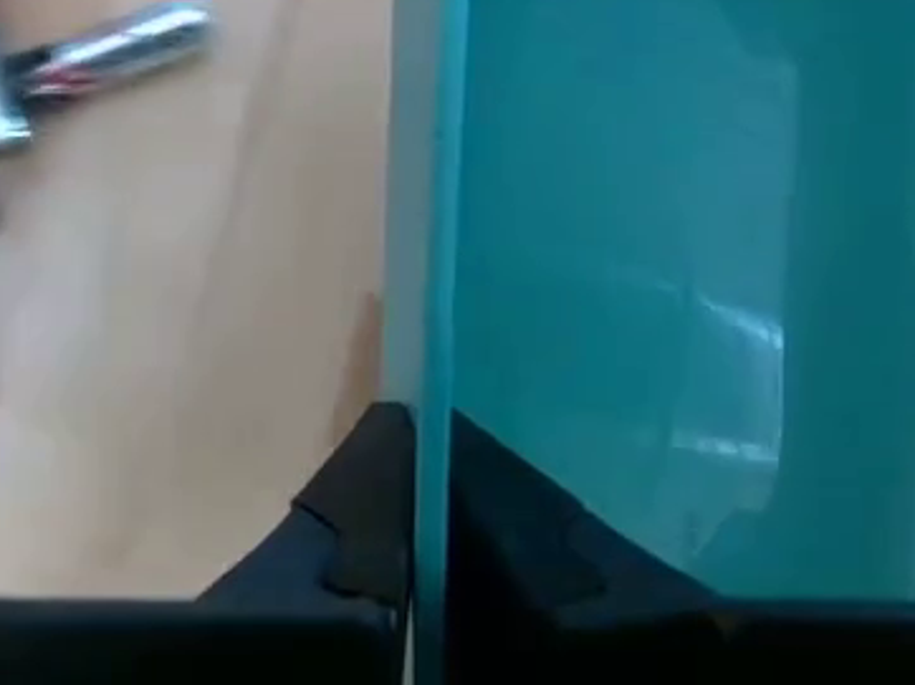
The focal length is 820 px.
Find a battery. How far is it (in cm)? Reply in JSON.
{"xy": [157, 39], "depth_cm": 20.5}
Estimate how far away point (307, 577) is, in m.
0.06
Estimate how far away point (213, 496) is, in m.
0.22
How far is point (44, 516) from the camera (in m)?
0.21
